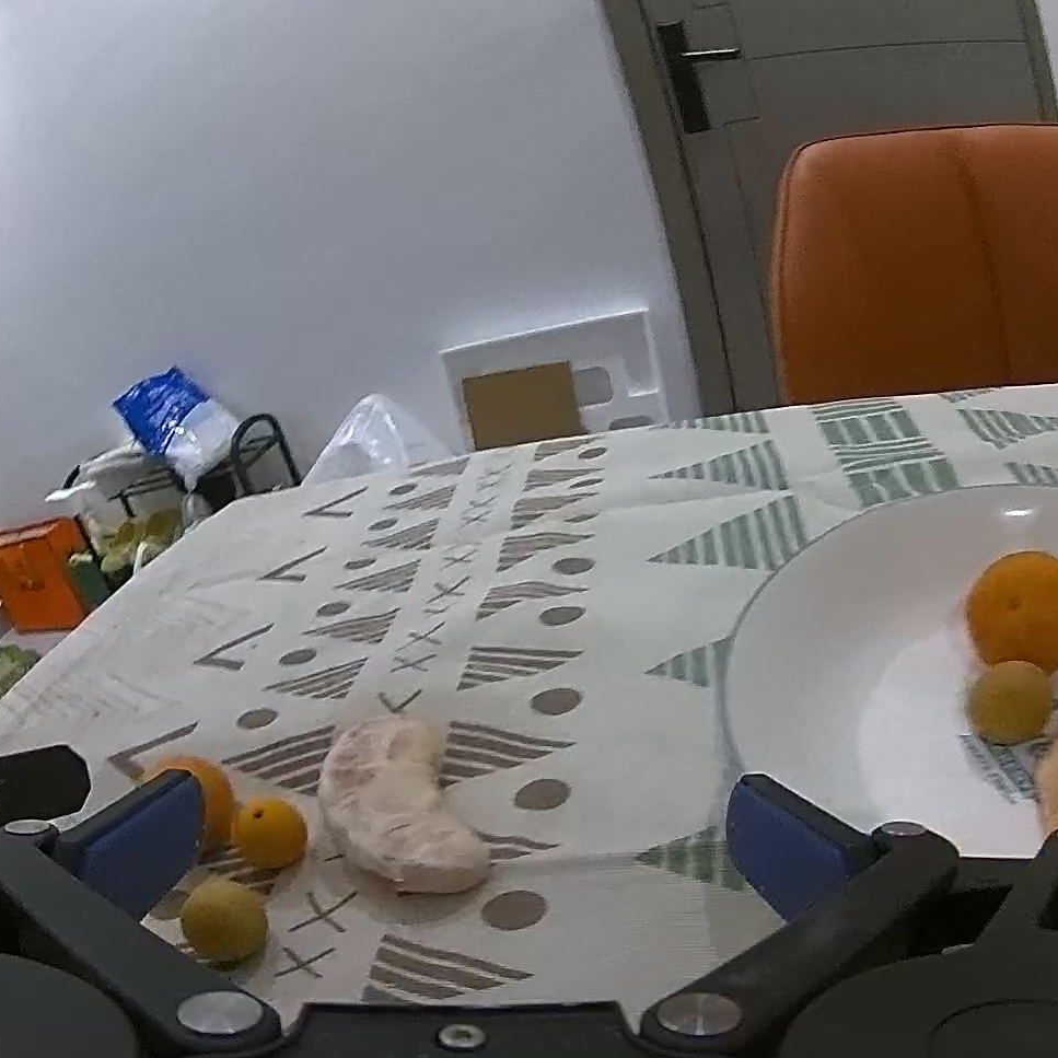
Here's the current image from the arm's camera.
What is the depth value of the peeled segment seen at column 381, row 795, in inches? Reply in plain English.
It's about 10.4 in away.
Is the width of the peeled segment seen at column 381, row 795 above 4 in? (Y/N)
N.
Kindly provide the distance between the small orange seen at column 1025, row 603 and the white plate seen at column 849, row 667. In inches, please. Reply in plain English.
2.5 in
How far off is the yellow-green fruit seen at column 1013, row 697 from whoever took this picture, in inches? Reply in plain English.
Around 7.9 in.
